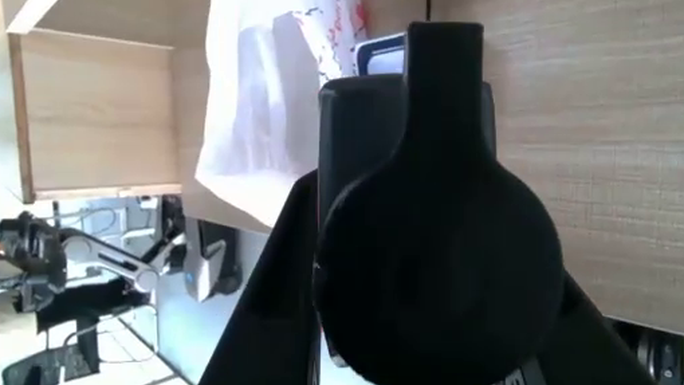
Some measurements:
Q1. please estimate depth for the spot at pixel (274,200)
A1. 565 mm

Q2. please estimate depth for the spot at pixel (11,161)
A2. 780 mm

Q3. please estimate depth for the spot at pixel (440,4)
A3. 429 mm

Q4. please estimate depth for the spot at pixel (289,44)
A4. 560 mm

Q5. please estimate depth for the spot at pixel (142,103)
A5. 852 mm

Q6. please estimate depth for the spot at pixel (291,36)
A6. 554 mm

